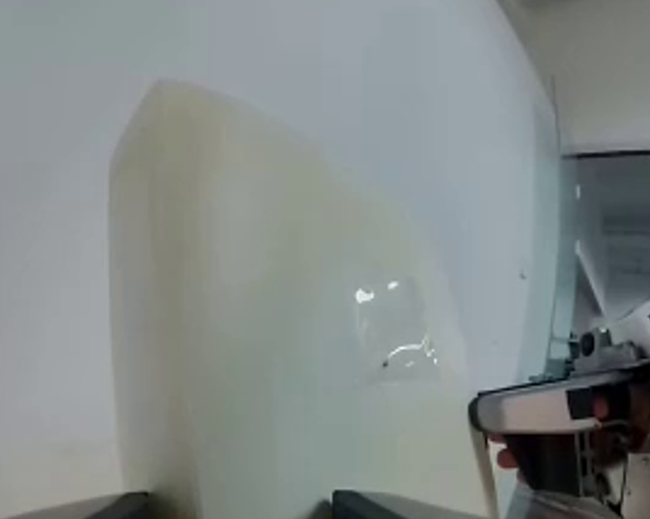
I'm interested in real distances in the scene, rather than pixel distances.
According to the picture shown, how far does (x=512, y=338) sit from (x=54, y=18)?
1.653 metres

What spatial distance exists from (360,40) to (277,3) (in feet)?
0.675

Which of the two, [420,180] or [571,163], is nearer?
[420,180]

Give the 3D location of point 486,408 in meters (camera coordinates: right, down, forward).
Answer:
(0.106, 0.091, 0.220)

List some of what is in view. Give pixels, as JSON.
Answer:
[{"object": "folder", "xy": [248, 423]}]

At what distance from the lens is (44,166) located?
0.309 m

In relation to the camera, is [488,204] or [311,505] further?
[488,204]

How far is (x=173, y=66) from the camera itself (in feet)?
1.369

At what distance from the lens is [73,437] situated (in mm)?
316

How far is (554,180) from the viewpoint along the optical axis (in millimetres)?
1981

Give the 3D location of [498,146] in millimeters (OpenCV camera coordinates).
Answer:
(606, -397, 1262)

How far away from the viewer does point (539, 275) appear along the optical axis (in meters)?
1.707

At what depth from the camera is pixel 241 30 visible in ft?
1.617

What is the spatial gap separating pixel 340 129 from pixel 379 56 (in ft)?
0.765

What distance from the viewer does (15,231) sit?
0.940ft

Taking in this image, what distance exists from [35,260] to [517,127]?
1686 mm

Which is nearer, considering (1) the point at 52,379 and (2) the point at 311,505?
(2) the point at 311,505

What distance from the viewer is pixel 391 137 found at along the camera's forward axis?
0.759 meters
